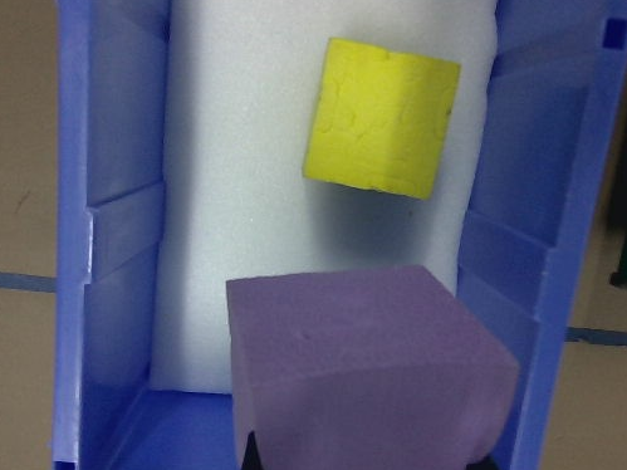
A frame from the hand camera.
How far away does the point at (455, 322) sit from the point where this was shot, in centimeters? 13.6 cm
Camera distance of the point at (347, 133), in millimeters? 259 mm
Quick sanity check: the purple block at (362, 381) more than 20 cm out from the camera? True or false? false
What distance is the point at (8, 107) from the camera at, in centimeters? 34.3 cm
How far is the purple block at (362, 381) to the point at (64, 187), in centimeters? 14.9 cm
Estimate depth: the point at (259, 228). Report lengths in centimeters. 32.6 cm
